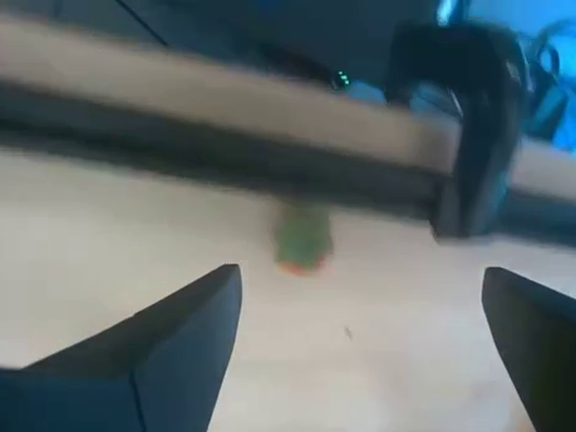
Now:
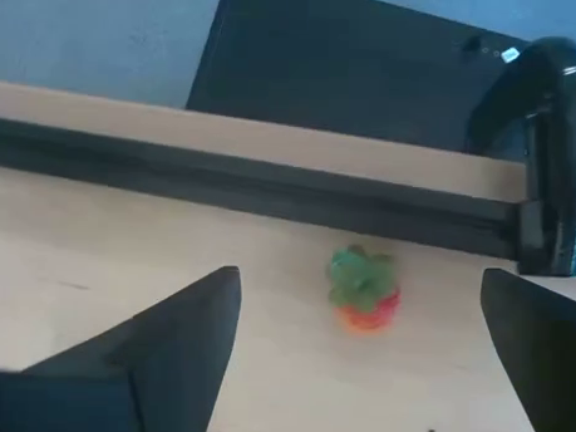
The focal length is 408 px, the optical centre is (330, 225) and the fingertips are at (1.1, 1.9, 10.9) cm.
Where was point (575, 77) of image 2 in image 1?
[517, 82]
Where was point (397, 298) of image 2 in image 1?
[331, 250]
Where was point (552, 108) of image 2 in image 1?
[491, 105]
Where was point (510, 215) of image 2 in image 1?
[434, 190]
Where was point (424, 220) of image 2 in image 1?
[361, 192]
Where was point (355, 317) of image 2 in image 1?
[297, 268]
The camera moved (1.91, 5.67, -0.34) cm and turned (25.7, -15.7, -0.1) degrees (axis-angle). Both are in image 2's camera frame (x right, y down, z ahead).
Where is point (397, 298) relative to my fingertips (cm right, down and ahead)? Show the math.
Match in image 1: (331, 250)
Lens distortion: small
Corrected for the turn = (331, 250) rotated by (-25.7, 15.7, 0.1) degrees = (456, 460)
Shift in y = 460 - 298 = 162 px
Pixels from centre = 460 - 225 = 235 px
Depth = (focal length × move down - pixels from centre × move ahead) / shift = (408 × 5.67 - 235 × (-0.34)) / 162 = (2313.36 - (-79.9)) / 162 = 2393.26 / 162 = 14.8 cm
Right of the camera = (x - centre x) × depth / focal length = (397 - 330) × 14.8 / 408 = 2.4 cm
Down from the camera = (y - centre y) × depth / focal length = (298 - 225) × 14.8 / 408 = 2.6 cm
Offset = (right, down, depth) - fingertips = (2.4, 2.6, 14.8) - (1.1, 1.9, 10.9) = (1.3, 0.7, 3.9) cm
Would closing now pinch that exact spot? no
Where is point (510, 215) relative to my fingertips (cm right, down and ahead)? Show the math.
Match in image 1: (434, 190)
Lens distortion: small
Corrected for the turn = (434, 190) rotated by (-25.7, 15.7, 0.1) degrees = (580, 389)
Shift in y = 389 - 215 = 174 px
Pixels from centre = 389 - 225 = 164 px
Depth = (focal length × move down - pixels from centre × move ahead) / shift = (408 × 5.67 - 164 × (-0.34)) / 174 = (2313.36 - (-55.76)) / 174 = 2369.12 / 174 = 13.6 cm
Right of the camera = (x - centre x) × depth / focal length = (510 - 330) × 13.6 / 408 = 6.0 cm
Down from the camera = (y - centre y) × depth / focal length = (215 - 225) × 13.6 / 408 = -0.3 cm
Offset = (right, down, depth) - fingertips = (6.0, -0.3, 13.6) - (1.1, 1.9, 10.9) = (4.9, -2.2, 2.7) cm
Would closing now pinch that exact spot? no
